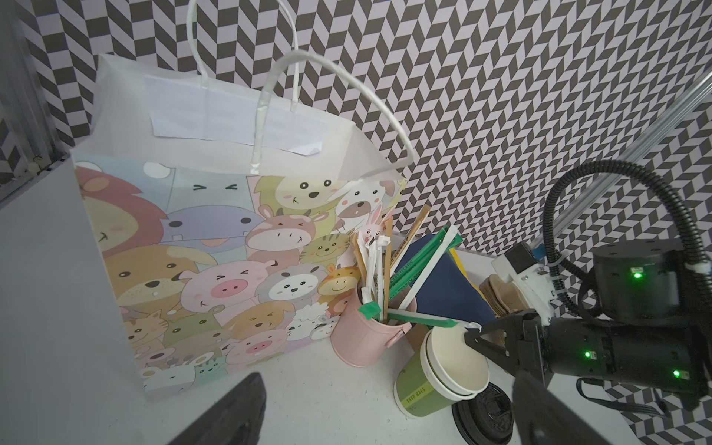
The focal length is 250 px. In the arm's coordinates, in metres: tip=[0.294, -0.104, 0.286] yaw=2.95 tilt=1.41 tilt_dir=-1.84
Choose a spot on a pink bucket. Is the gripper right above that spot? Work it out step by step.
Pink bucket: at (362, 337)
Where the gripper would land: below the image
Error right in the image ≈ 0.066 m
Error up in the image ≈ 0.147 m
Image right, in the arm's axes = (cos(yaw), sin(yaw)) = (cos(2.95), sin(2.95)) = (-0.982, 0.190)
Image up, in the arm's axes = (-sin(yaw), cos(yaw)) = (-0.190, -0.982)
Move = error right × image right + error up × image up = 0.066 × (-0.982, 0.190) + 0.147 × (-0.190, -0.982) = (-0.093, -0.132) m
Goal = tip + move = (0.294, -0.104) + (-0.093, -0.132) = (0.201, -0.236) m
Length of the move = √((-0.093)² + (-0.132)²) = 0.161 m
Lined up (within 0.02 m)? 0.161 ≥ 0.02, so no
